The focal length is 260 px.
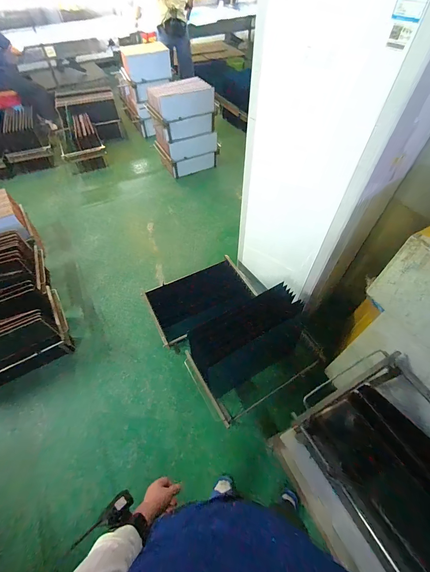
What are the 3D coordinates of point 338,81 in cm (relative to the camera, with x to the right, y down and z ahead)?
(36.7, -60.9, 78.3)

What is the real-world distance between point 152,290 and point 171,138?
1527mm

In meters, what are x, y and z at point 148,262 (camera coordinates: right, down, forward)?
(-0.546, -0.193, 2.150)

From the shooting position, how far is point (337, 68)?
2.514ft

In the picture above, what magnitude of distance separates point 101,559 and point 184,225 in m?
2.203

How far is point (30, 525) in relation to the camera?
1.172 metres

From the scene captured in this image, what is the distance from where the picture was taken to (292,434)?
90.1 cm

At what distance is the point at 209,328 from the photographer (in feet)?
5.249

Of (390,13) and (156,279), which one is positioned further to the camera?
(156,279)

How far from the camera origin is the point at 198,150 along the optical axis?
8.573 ft

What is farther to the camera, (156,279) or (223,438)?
(156,279)

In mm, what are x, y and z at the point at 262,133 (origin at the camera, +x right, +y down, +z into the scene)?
(195, -627, 1079)

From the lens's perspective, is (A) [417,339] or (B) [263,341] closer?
(A) [417,339]

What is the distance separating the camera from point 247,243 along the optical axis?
1629 mm

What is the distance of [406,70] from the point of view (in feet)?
2.076

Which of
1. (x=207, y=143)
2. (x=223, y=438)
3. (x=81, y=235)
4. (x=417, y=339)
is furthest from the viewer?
(x=207, y=143)

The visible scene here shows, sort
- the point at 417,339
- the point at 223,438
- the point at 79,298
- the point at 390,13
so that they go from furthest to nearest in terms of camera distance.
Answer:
the point at 79,298 → the point at 223,438 → the point at 417,339 → the point at 390,13

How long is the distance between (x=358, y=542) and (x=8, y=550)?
1.400 meters

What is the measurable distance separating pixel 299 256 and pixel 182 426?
1.074 meters

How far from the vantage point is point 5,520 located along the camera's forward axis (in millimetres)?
1178

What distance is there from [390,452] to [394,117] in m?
0.843

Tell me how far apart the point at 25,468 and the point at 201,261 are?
1.667 metres

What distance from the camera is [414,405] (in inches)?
34.69
